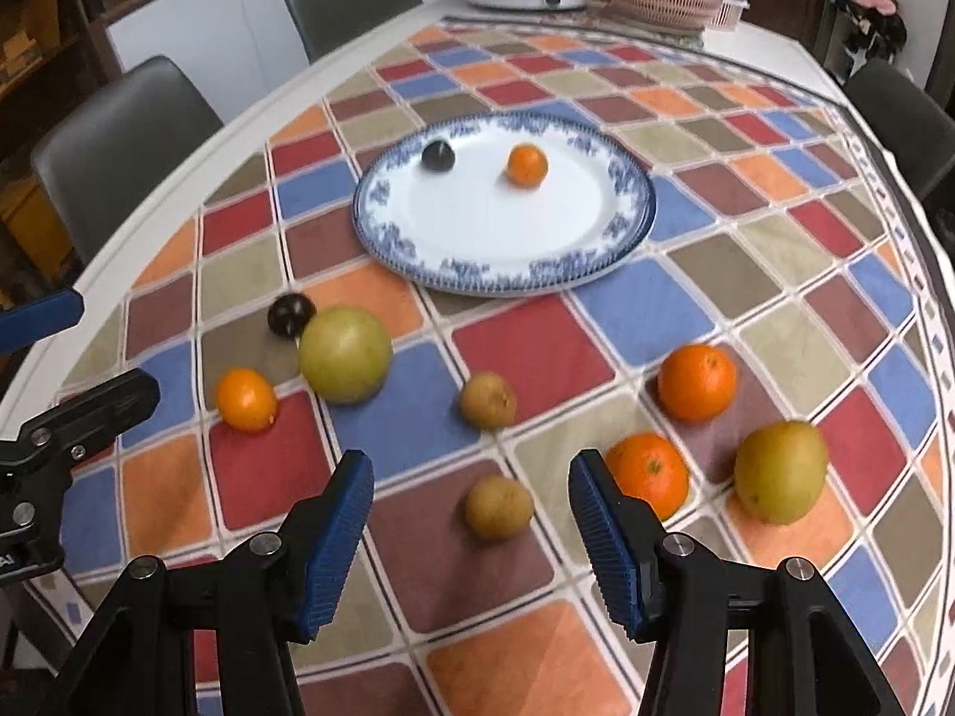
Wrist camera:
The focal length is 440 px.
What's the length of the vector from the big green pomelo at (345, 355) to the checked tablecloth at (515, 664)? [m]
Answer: Measured in 3D, the distance from the big green pomelo to the checked tablecloth is 0.160 m.
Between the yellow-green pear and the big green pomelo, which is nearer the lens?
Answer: Measured from the camera, the closer of the big green pomelo and the yellow-green pear is the yellow-green pear.
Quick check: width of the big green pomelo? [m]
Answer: Side to side, the width of the big green pomelo is about 0.048 m.
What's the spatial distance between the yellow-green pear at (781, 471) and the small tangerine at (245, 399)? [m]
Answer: The segment joining the yellow-green pear and the small tangerine has a length of 0.254 m.
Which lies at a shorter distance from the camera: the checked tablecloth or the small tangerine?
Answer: Comparing the checked tablecloth and the small tangerine, the smaller distance from the camera belongs to the checked tablecloth.
